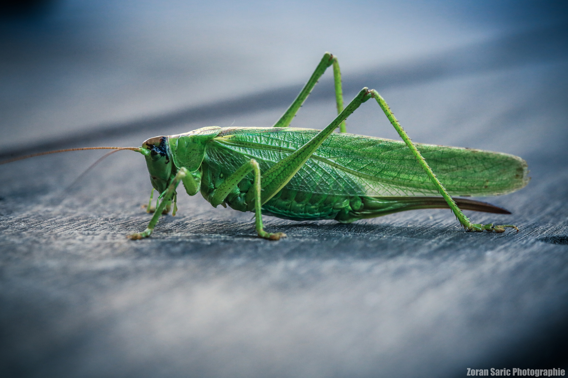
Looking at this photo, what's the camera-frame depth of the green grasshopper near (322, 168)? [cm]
Estimated at 7.0 cm.
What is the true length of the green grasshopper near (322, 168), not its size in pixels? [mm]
I'd guess 58 mm.
